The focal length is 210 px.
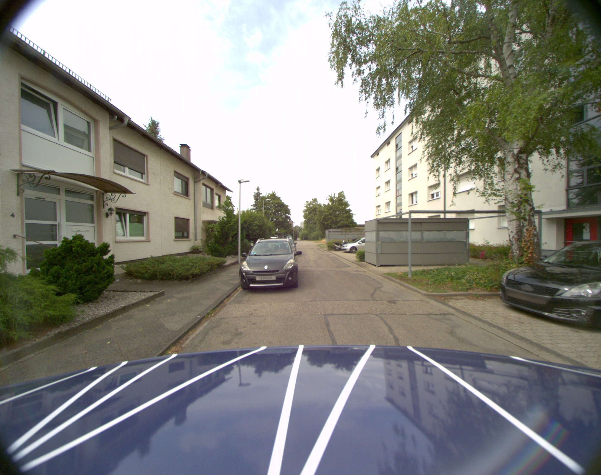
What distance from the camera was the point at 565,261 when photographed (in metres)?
4.52

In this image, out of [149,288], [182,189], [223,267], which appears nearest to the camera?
[149,288]

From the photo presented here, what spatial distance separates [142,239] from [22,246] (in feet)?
18.2

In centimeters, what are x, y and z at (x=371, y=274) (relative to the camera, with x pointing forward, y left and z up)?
(913, -303, -151)

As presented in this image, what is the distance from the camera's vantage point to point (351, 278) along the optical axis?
8296mm

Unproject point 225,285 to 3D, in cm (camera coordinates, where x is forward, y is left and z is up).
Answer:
(716, 258, -154)

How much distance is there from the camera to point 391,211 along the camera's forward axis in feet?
88.9

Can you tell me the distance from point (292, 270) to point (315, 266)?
6.08m

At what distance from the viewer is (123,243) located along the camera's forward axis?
9041 mm

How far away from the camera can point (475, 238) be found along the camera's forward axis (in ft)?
46.7

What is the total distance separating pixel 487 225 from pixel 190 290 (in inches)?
663

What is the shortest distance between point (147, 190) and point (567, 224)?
19787 millimetres

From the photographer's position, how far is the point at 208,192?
1692 centimetres

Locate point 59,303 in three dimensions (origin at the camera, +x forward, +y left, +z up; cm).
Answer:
(340, 390, -103)

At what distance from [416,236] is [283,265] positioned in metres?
7.32

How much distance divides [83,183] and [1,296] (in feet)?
18.1

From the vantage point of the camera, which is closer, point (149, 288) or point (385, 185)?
point (149, 288)

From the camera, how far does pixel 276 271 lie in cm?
561

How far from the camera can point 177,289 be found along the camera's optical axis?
6352mm

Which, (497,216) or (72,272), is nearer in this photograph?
(72,272)

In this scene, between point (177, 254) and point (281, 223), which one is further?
point (281, 223)

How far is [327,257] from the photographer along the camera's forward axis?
1639 cm

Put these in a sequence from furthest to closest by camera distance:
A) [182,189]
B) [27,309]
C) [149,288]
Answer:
[182,189]
[149,288]
[27,309]
